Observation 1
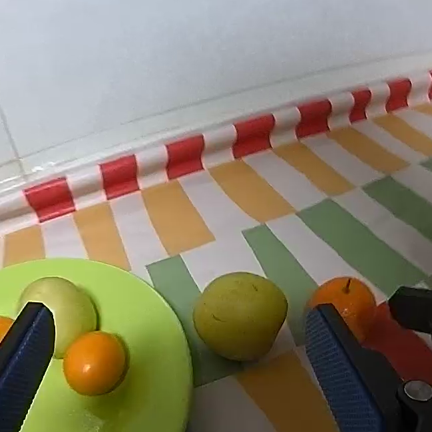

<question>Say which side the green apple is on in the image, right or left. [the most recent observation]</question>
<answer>Left</answer>
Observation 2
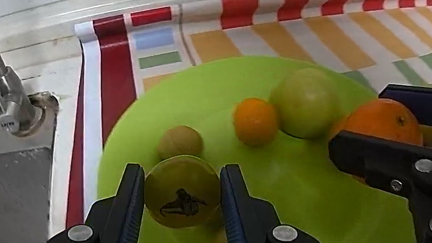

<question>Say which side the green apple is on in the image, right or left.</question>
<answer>Right</answer>
